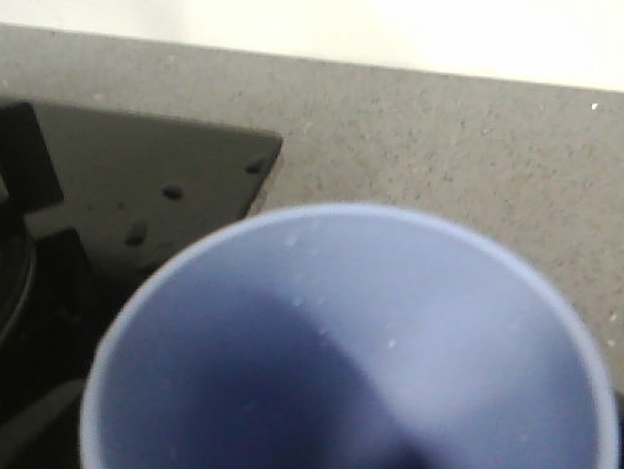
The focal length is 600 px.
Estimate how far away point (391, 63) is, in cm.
42.1
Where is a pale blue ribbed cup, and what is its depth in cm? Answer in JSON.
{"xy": [343, 383], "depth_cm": 13.7}
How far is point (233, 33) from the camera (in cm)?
43.0
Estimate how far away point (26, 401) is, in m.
0.210
